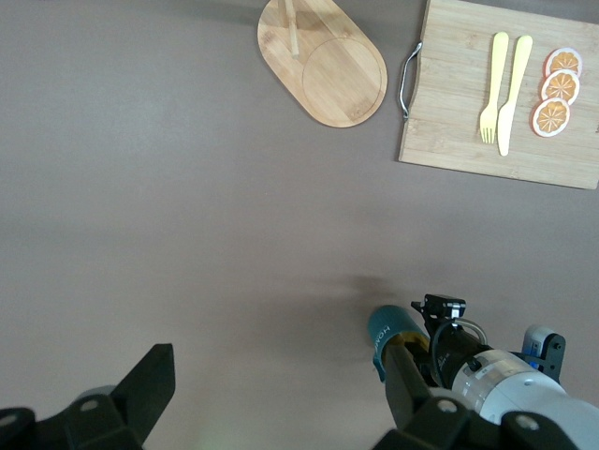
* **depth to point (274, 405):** 0.646 metres
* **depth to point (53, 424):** 0.105 metres
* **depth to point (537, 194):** 0.599 metres
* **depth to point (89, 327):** 0.604 metres
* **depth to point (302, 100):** 0.545 metres
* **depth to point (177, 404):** 0.637 metres
